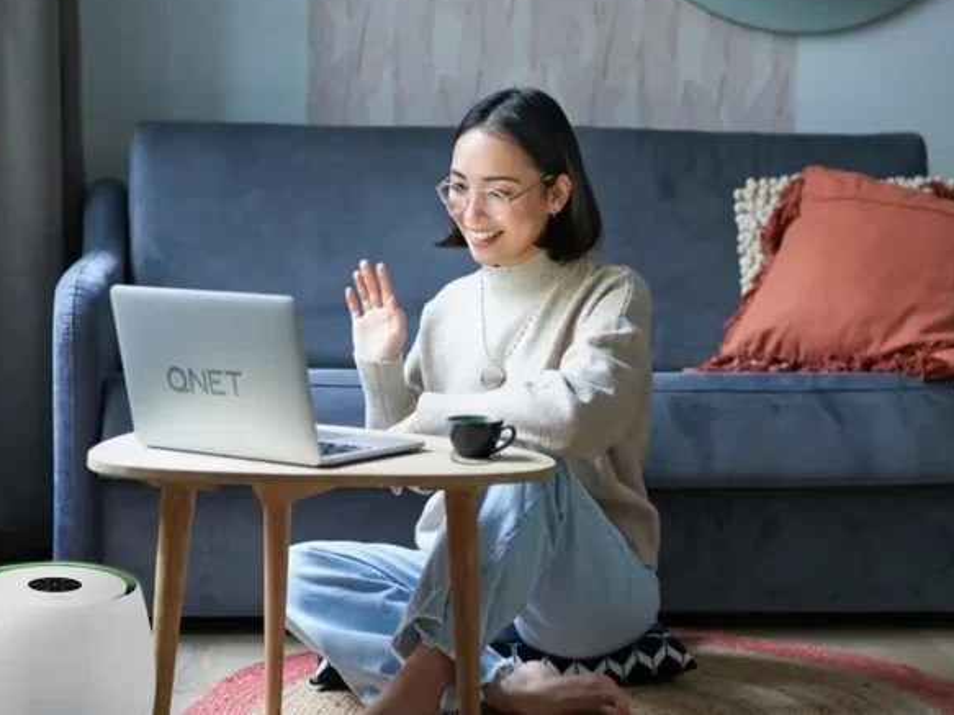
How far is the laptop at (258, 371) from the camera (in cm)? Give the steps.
Edges: (132, 423), (421, 441)
Real size ≈ 31.3 cm
Size in pixels = sqrt((421 - 132)^2 + (441 - 423)^2) = 290 px
Focal length ≈ 1830 px
Distance from the camera = focal length * real size / size in pixels = 1830 * 31.3 / 290 = 197.5 cm
